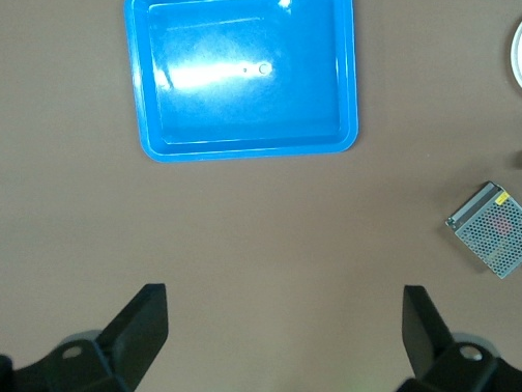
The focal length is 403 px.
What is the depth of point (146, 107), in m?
0.613
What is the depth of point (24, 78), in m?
0.633
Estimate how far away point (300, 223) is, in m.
0.657
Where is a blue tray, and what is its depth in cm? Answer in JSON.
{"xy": [149, 58], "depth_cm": 61.7}
